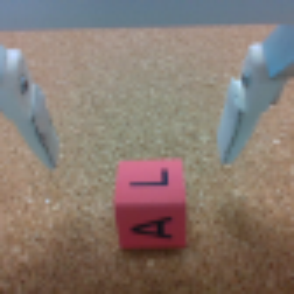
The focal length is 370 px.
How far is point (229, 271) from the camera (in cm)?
18.5
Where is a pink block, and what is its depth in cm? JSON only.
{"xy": [148, 201], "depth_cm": 17.7}
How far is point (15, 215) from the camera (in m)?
0.224
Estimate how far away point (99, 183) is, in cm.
23.9
